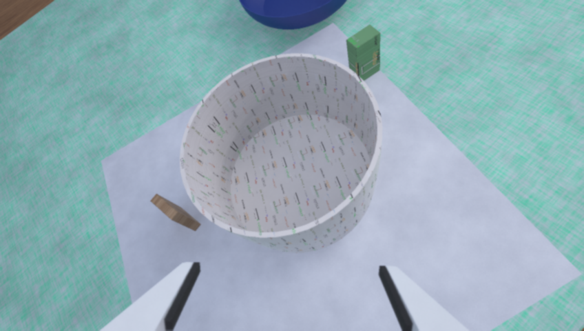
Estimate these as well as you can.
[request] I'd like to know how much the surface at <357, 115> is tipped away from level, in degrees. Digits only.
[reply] 86
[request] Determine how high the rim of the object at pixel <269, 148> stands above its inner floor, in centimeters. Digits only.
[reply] 10
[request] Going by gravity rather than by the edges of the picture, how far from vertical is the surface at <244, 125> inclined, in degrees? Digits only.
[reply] 4
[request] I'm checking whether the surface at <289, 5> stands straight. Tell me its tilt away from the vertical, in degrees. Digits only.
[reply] 90
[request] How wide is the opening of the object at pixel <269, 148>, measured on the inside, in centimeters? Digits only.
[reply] 18
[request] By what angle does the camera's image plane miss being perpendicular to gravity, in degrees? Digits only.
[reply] 29
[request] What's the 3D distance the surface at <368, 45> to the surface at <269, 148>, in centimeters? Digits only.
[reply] 17
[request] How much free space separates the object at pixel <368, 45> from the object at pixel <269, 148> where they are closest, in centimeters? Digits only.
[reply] 6
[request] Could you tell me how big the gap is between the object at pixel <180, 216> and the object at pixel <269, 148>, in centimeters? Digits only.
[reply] 4
